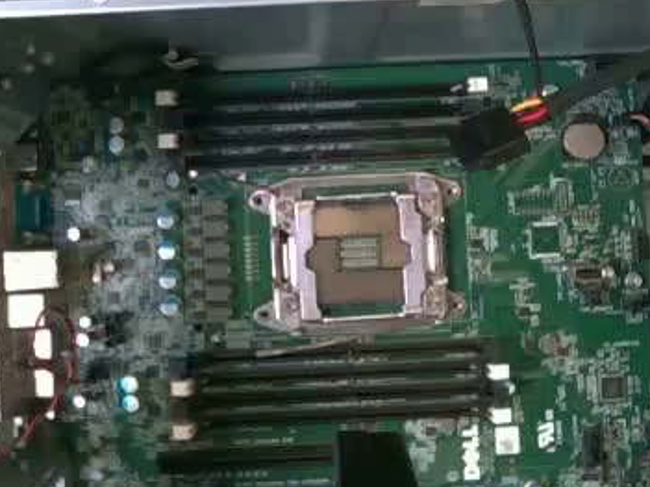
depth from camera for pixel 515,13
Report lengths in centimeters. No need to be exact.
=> Roughly 24cm
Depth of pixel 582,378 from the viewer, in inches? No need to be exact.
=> Roughly 14in
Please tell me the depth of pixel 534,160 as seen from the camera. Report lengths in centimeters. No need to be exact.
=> Roughly 36cm
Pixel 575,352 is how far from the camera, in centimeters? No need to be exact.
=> Roughly 37cm
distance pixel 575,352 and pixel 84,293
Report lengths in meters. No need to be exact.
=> Roughly 0.24m
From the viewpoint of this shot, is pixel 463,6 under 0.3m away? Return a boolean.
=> True
